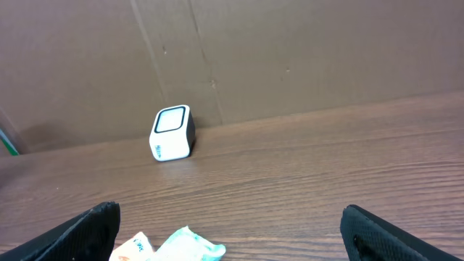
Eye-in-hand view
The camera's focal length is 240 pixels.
How far must the end effector travel sideways and vertically to aim directly at the pale green packet? In mm, please. No need to be exact. Positive means right and up.
Answer:
-53, -174
From the fingertips, how far forward (along the gripper axis) is the pale green packet? In mm, please. No need to be exact.
Answer:
125
